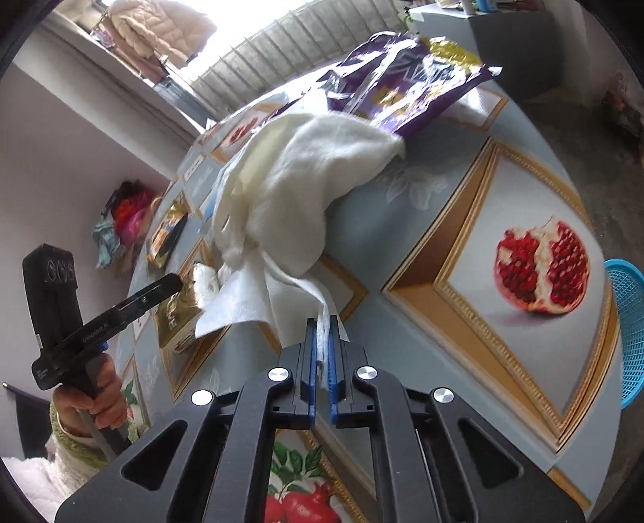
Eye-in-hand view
Prompt: Based on this photo, what's the distance between the spot at (501, 190) and the spot at (417, 110) in cm? Digits only.
Response: 7.7

Prompt: What distance is the spot at (335, 165) from the camera at in cm? Digits only.
Response: 12.5

Prompt: camera to the spot at (419, 283) distance pls
(in cm) Digits only.
Response: 12.0

Prompt: What's the spatial distance between the spot at (180, 338) and the spot at (378, 280) in cm? Digits only.
Response: 18.7

Prompt: depth from camera for the spot at (501, 190)
(in cm) Digits only.
Response: 11.0

Prompt: For this image, determine the depth of the spot at (180, 338). (in cm) Digits only.
Response: 20.2

Prompt: Judging from the image, how far is the spot at (419, 283) from the spot at (441, 247) in cm? Digits only.
Response: 2.3

Prompt: Is the spot at (417, 110) less than 6.7 centimeters away from where the picture was taken?
Response: No

